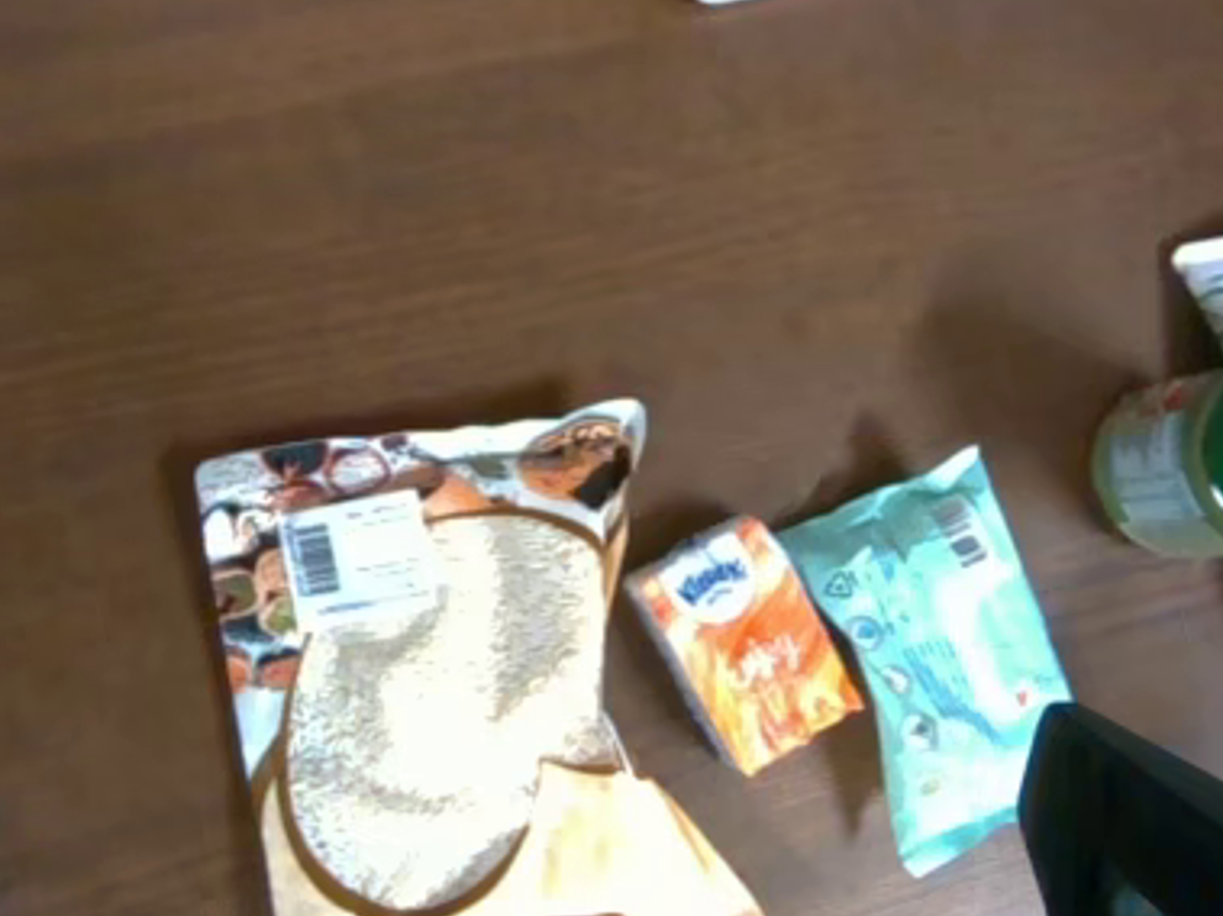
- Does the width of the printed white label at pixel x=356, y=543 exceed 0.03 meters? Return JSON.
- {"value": true}
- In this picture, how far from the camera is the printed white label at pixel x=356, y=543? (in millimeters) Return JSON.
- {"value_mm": 357}
